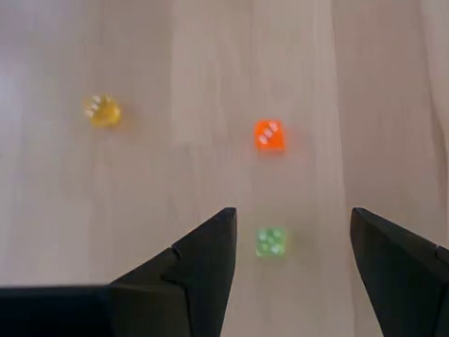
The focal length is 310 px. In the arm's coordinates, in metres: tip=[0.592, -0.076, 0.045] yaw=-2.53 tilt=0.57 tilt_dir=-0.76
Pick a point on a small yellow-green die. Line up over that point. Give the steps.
Small yellow-green die: at (268, 236)
Where the gripper would land: (301, 222)
Error right in the picture ≈ -0.017 m
Error up in the picture ≈ -0.007 m
Picture right, in the arm's axes = (cos(yaw), sin(yaw)) = (cos(-2.53), sin(-2.53)) = (-0.819, -0.574)
Picture up, in the arm's axes = (-sin(yaw), cos(yaw)) = (0.574, -0.819)
Move = error right × picture right + error up × picture up = -0.017 × (-0.819, -0.574) + (-0.007) × (0.574, -0.819) = (0.010, 0.015) m
New position = tip + move = (0.592, -0.076) + (0.010, 0.015) = (0.602, -0.061) m
Length of the move = √(0.010² + 0.015²) = 0.018 m
Lined up before moving (within 0.02 m)? 0.018 < 0.02, so yes
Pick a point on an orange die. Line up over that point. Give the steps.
Orange die: at (268, 129)
Where the gripper would land: (301, 222)
Error right in the picture ≈ -0.016 m
Error up in the picture ≈ 0.047 m
Picture right, in the arm's axes = (cos(yaw), sin(yaw)) = (cos(-2.53), sin(-2.53)) = (-0.819, -0.574)
Picture up, in the arm's axes = (-sin(yaw), cos(yaw)) = (0.574, -0.819)
Move = error right × picture right + error up × picture up = -0.016 × (-0.819, -0.574) + 0.047 × (0.574, -0.819) = (0.040, -0.029) m
New position = tip + move = (0.592, -0.076) + (0.040, -0.029) = (0.632, -0.105) m
Length of the move = √(0.040² + (-0.029)²) = 0.049 m
Lined up before moving (within 0.02 m)? 0.049 ≥ 0.02, so no
